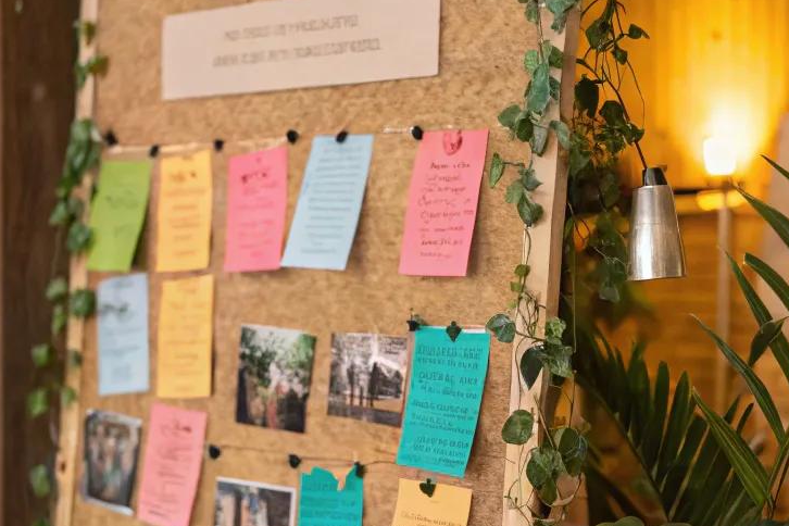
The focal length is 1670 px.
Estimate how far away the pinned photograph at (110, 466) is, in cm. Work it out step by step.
Edge pixels: (115, 413), (104, 507)
True size ≈ 18.9 cm
Apparent size = √((115 − 104)² + (507 − 413)²) = 95 px
Distance from the camera = focal length × true size / apparent size = 1670 × 18.9 / 95 = 332.2 cm
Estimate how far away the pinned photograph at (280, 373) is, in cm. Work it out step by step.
Edge pixels: (275, 328), (275, 431)
True size ≈ 17.8 cm
Apparent size = 431 − 328 = 103 px
Distance from the camera = focal length × true size / apparent size = 1670 × 17.8 / 103 = 288.6 cm
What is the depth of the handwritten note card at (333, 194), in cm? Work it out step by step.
Edge pixels: (348, 134), (315, 270)
True size ≈ 23.1 cm
Apparent size = √((348 − 315)² + (270 − 134)²) = 140 px
Distance from the camera = focal length × true size / apparent size = 1670 × 23.1 / 140 = 275.6 cm
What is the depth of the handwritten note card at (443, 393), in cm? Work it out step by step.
Edge pixels: (460, 330), (439, 477)
True size ≈ 22.4 cm
Apparent size = √((460 − 439)² + (477 − 330)²) = 148 px
Distance from the camera = focal length × true size / apparent size = 1670 × 22.4 / 148 = 252.8 cm
